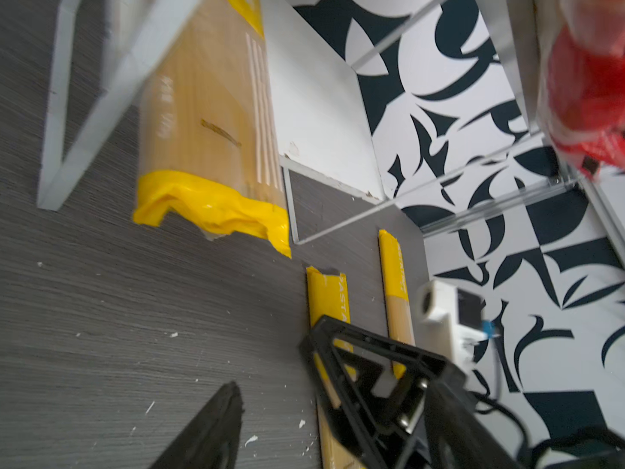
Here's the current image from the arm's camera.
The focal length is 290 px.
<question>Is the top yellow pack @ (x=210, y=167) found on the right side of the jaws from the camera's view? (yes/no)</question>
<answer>no</answer>
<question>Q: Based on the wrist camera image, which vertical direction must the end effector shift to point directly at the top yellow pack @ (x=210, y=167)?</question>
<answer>up</answer>
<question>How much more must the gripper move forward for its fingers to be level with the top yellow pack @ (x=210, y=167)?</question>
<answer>0.079 metres</answer>
